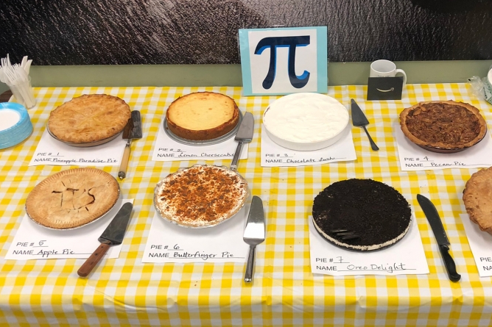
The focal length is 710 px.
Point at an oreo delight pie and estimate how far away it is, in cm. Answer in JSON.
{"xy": [361, 214], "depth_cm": 171.4}
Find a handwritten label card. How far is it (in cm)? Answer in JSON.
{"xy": [62, 239], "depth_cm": 174.1}
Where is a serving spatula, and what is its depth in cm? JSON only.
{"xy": [254, 234], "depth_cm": 171.4}
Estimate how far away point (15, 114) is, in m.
2.04
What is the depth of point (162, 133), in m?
2.03
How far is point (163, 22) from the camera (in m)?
2.08
